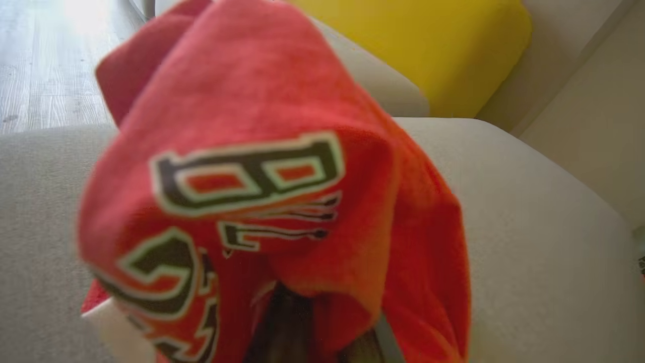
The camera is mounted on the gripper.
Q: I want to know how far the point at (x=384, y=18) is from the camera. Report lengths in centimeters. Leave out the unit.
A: 87.4
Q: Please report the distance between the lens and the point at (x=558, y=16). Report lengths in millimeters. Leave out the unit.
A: 690
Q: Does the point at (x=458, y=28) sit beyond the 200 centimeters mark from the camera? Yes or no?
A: no
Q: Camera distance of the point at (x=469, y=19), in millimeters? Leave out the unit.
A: 670
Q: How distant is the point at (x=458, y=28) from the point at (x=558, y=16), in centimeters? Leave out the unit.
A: 31.2
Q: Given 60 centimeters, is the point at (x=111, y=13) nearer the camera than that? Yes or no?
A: no
